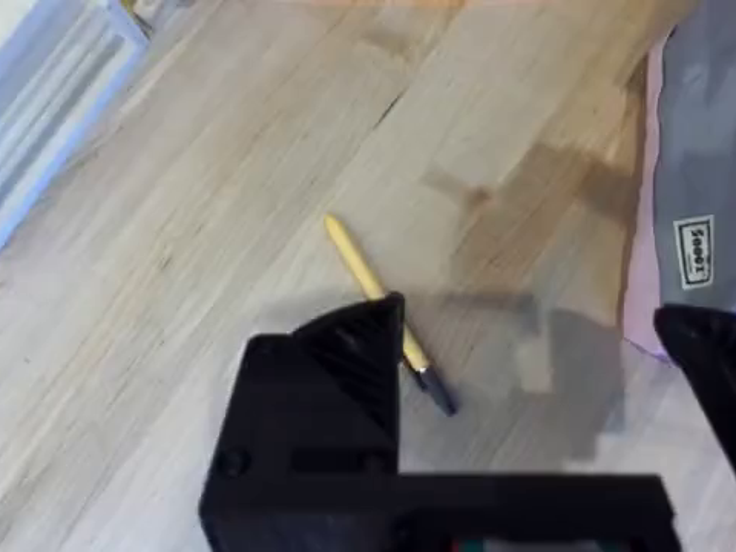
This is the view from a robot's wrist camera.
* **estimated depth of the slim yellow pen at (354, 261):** 351 mm.
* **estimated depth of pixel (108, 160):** 375 mm.
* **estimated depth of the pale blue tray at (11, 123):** 351 mm.
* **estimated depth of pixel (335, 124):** 373 mm.
